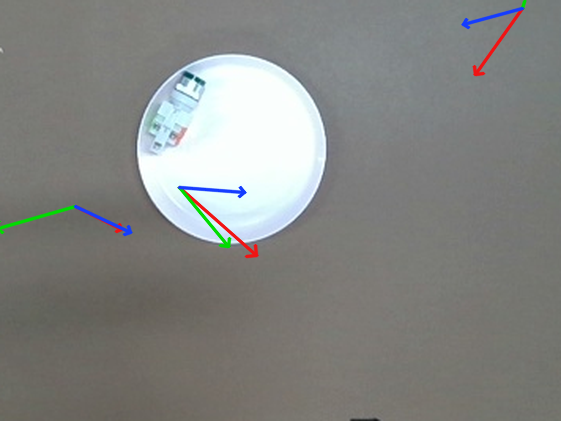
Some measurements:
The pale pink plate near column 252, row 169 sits 24 inches from the camera.
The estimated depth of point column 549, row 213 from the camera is 25 inches.
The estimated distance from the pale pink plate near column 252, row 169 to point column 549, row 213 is 12 inches.
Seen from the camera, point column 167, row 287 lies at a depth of 25 inches.
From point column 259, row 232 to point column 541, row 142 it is 12 inches.
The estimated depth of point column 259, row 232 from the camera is 24 inches.
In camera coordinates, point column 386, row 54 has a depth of 24 inches.
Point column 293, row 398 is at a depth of 26 inches.
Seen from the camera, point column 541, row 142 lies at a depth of 25 inches.
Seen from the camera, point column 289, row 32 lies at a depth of 24 inches.
